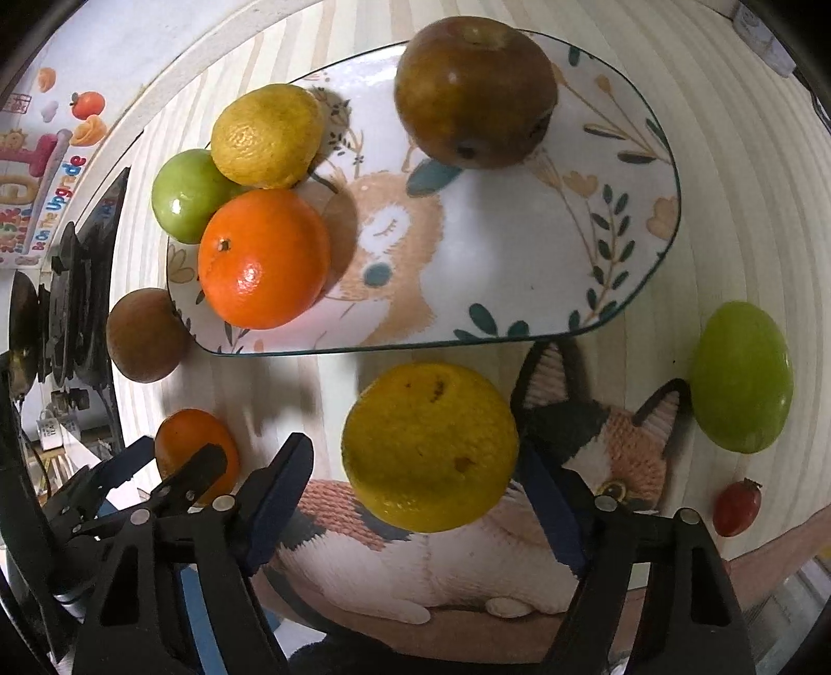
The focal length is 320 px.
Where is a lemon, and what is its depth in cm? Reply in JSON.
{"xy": [430, 447], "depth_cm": 8.6}
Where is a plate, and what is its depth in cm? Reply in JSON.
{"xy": [624, 291], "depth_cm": 9.2}
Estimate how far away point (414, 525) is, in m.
0.09
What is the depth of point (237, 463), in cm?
17.3
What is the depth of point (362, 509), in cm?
15.8
